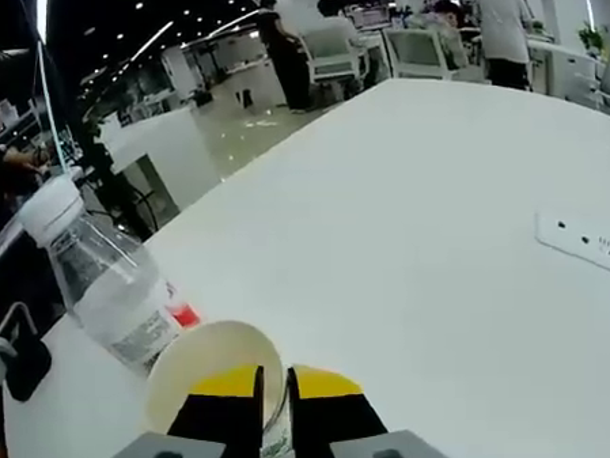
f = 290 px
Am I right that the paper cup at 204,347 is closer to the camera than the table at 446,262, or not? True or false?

true

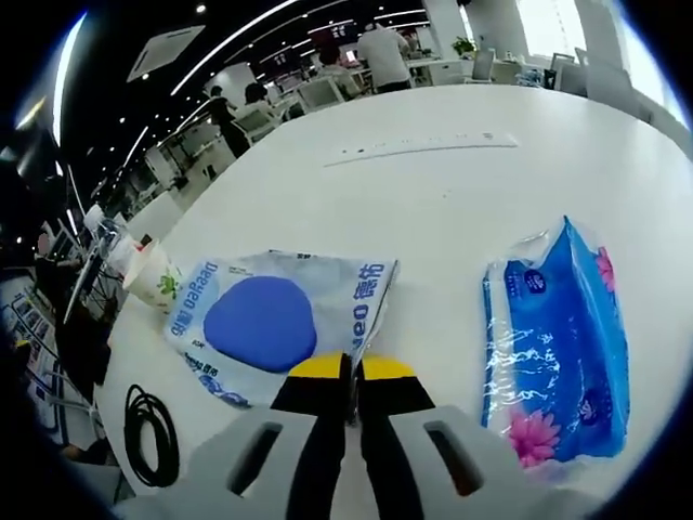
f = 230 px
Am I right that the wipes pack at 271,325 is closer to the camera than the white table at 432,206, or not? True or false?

true

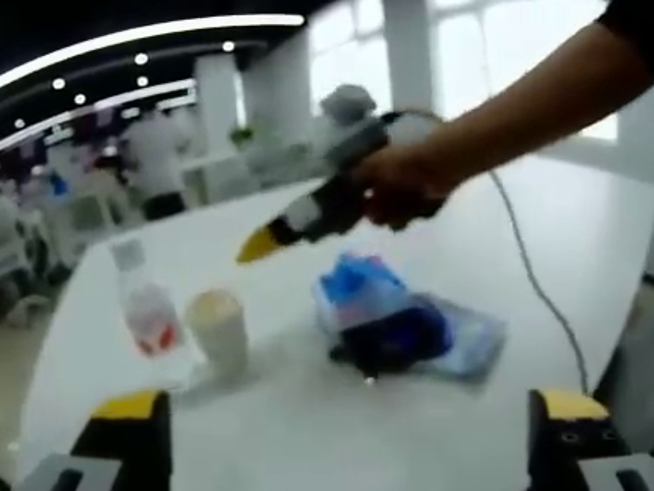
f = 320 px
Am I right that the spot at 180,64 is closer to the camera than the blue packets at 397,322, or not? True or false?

false

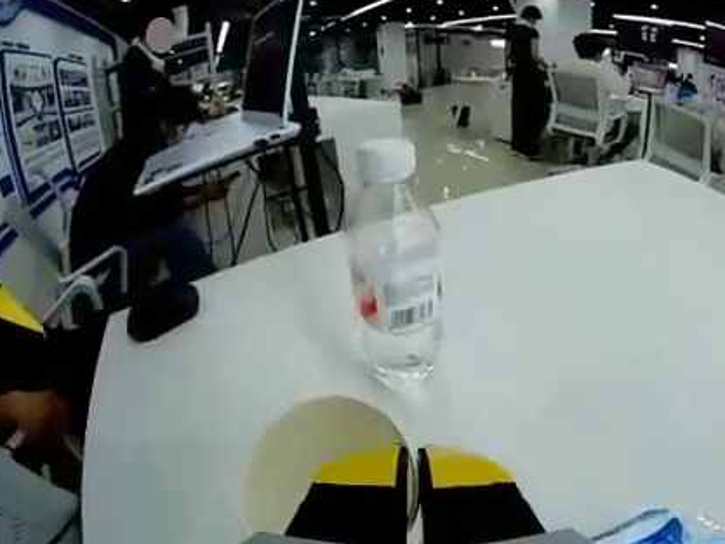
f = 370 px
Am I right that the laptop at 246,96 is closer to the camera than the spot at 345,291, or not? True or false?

false

